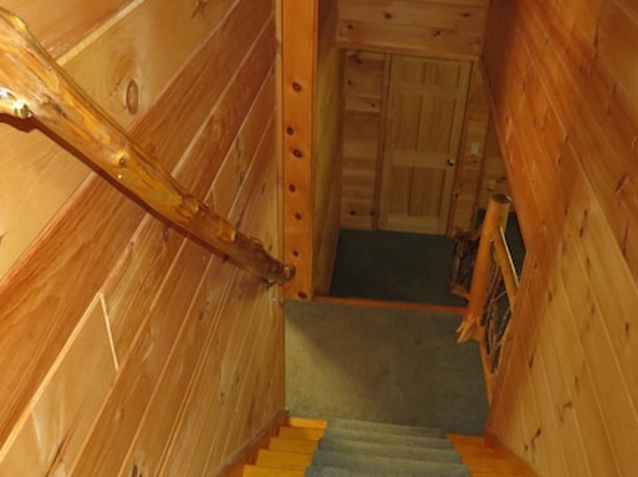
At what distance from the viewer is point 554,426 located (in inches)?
86.5

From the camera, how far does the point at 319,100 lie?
432cm

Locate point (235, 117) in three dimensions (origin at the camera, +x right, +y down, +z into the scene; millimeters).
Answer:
(-242, -354, 1839)

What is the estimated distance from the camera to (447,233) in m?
7.10

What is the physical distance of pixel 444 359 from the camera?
4.56 m

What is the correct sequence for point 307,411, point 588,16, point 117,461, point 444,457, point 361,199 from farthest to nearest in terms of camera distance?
1. point 361,199
2. point 307,411
3. point 444,457
4. point 588,16
5. point 117,461

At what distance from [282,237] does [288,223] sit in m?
1.38

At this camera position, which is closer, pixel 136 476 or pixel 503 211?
pixel 136 476

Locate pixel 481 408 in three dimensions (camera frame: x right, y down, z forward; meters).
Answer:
(1.13, 1.19, 4.18)

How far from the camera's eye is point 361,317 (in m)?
4.90

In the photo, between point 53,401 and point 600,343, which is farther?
point 600,343

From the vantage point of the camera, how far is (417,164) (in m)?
6.74

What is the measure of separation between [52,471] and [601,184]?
1.61 m

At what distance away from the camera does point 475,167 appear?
6.63 metres

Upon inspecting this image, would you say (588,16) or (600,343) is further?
(588,16)

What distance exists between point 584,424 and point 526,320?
955 millimetres

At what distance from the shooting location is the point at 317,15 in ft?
11.8

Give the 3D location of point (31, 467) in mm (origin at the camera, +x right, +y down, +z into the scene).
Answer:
(-400, 321, 879)

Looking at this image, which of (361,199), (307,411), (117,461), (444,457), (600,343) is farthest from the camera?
(361,199)

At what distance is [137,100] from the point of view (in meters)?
1.10

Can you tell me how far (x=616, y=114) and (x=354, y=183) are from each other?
5241mm

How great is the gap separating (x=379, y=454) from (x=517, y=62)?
2287 mm

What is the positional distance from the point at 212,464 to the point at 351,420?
2.18 m
